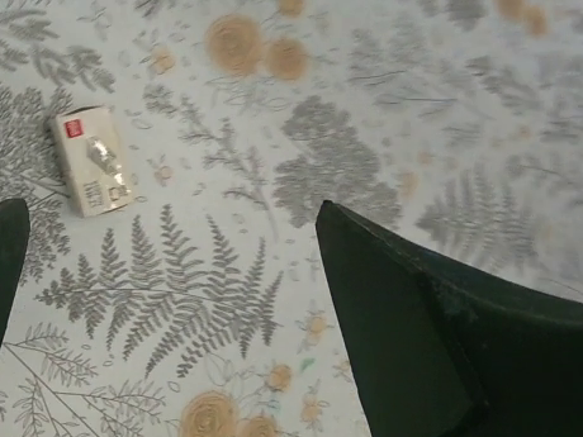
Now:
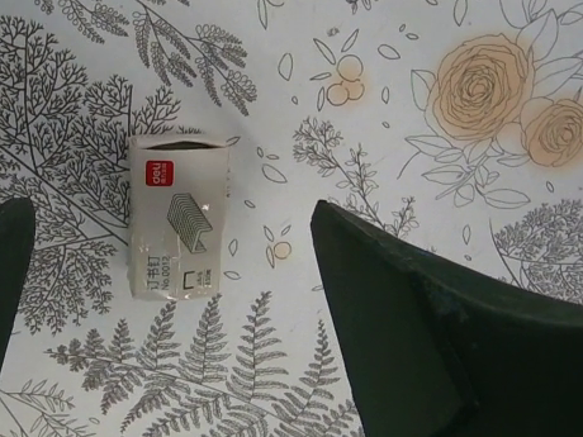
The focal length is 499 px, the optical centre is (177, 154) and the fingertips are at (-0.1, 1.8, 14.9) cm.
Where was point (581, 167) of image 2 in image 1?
[306, 76]
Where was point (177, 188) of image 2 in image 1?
[87, 134]
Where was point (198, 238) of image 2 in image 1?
[110, 164]
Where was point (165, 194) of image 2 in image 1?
[81, 141]
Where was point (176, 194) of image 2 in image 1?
[88, 138]
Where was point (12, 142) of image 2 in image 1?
out of view
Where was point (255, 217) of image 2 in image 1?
[140, 155]
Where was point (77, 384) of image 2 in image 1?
[65, 318]
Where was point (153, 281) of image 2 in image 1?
[92, 201]
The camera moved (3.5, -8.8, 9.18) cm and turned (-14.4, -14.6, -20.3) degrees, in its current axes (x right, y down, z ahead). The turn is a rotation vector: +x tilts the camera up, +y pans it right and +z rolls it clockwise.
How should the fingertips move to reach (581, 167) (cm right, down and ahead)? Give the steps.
Match in image 1: (306, 76)
Lens distortion: small
Corrected for the turn = (306, 76) rotated by (14.4, 14.6, 20.3) degrees = (515, 10)
Parallax in y = 10 - 167 = -157 px
Pixels from centre = 10 - 154 = -144 px
Depth = (focal length × move down - pixels from centre × move ahead) / parallax = (499 × (-8.8) - (-144) × 9.18) / (-157) = (-4391.2 - (-1321.92)) / (-157) = -3069.28 / (-157) = 19.5 cm
Right of the camera ≈ 16.0 cm
Down from the camera ≈ 0.6 cm
From the fingertips = (right, down, depth) - fingertips = (16.0, 0.6, 19.5) - (-0.1, 1.8, 14.9) = (16.1, -1.2, 4.6) cm
Between the fingers? no
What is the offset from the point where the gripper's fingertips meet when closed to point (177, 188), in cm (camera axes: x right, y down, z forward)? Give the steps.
Match in image 1: (87, 134)
Lens distortion: small
Corrected for the turn = (87, 134) rotated by (14.4, 14.6, 20.3) degrees = (248, -2)
Parallax in y = -2 - 188 = -190 px
Pixels from centre = -2 - 154 = -156 px
Depth = (focal length × move down - pixels from centre × move ahead) / parallax = (499 × (-8.8) - (-156) × 9.18) / (-190) = (-4391.2 - (-1432.08)) / (-190) = -2959.12 / (-190) = 15.6 cm
Right of the camera = (x - centre x) × depth / focal length = (177 - 177) × 15.6 / 499 = 0.0 cm
Down from the camera = (y - centre y) × depth / focal length = (188 - 154) × 15.6 / 499 = 1.1 cm
From the fingertips = (right, down, depth) - fingertips = (0.0, 1.1, 15.6) - (-0.1, 1.8, 14.9) = (0.1, -0.7, 0.7) cm
Between the fingers? maybe
